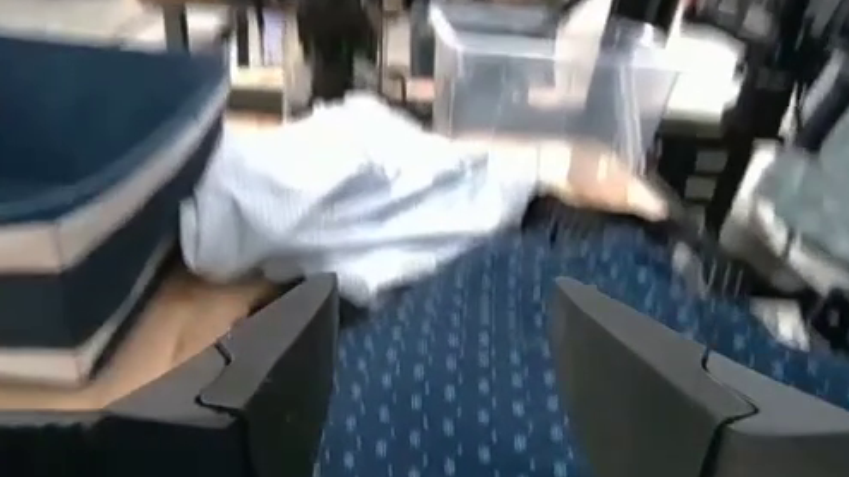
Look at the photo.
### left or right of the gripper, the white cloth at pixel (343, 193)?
left

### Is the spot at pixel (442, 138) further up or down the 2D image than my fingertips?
up

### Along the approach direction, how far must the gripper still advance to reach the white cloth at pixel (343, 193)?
30.1 centimetres

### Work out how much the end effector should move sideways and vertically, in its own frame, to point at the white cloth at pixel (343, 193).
5.0 centimetres left, then 7.2 centimetres down

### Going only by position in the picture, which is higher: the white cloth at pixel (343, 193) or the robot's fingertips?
the white cloth at pixel (343, 193)

